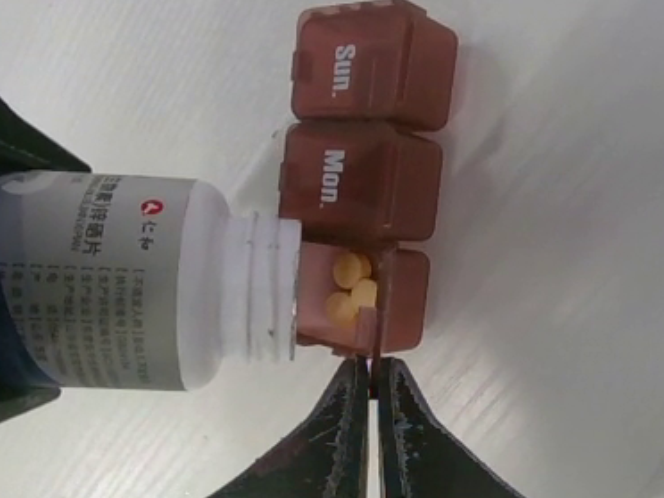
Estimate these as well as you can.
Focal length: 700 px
Prompt: Compute the real length of the dark red-brown plastic three-cell strip located at (x=372, y=70). (in metres) Answer in JSON.
Response: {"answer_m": 0.086}

Prompt: Distance of the dark red-brown plastic three-cell strip located at (x=372, y=70) from the lens, in metres? Answer in JSON.
Response: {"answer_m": 0.168}

Prompt: The dark red-brown plastic three-cell strip located at (x=372, y=70) — how wide is it in reality, in metres? Answer in JSON.
Response: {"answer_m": 0.041}

Prompt: For this image, determine the depth of the white pill bottle located at (x=95, y=279). (in metres) Answer in JSON.
Response: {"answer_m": 0.141}

